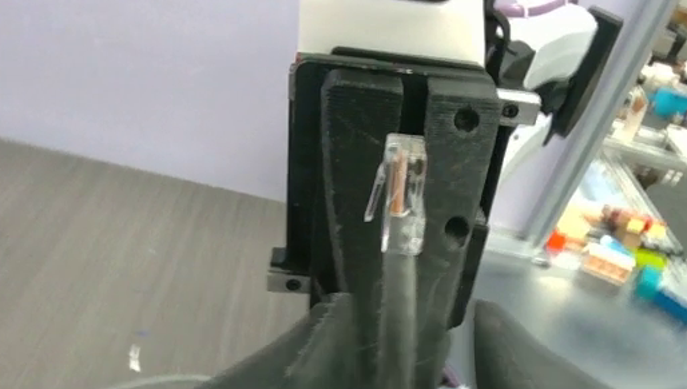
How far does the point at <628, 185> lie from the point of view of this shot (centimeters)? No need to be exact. 109 centimeters.
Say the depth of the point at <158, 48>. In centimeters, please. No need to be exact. 70 centimeters.
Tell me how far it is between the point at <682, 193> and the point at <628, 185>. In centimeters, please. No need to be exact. 267 centimeters.
